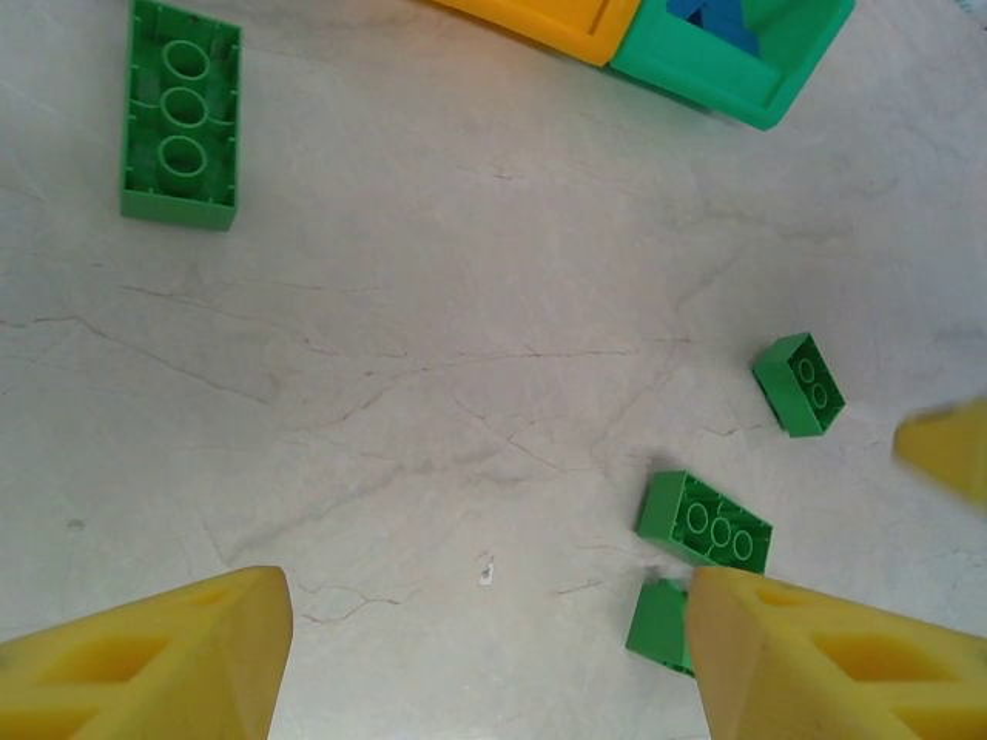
> Compute the up-down displacement of the orange bin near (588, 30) from the gripper's pointing axis in the end effector's frame.
[a] 0.091 meters up [b] 0.091 meters down
[a]
> What vertical jog, in the end effector's frame, puts the fingertips in line with the green lego near (182, 77)?
[a] 0.073 meters down [b] 0.073 meters up
[b]
> Please report the distance between the fingertips and the small green studded plastic brick near (793, 376).
[a] 0.130 meters [b] 0.062 meters [c] 0.580 meters [d] 0.275 meters
[d]
> From the fingertips, how far forward (along the gripper axis) is the orange bin?
[a] 0.151 meters [b] 0.064 meters [c] 0.231 meters [d] 0.098 meters
[c]
> Left or right: where is the green lego near (182, 77) relative to the jaws?
[a] left [b] right
[a]
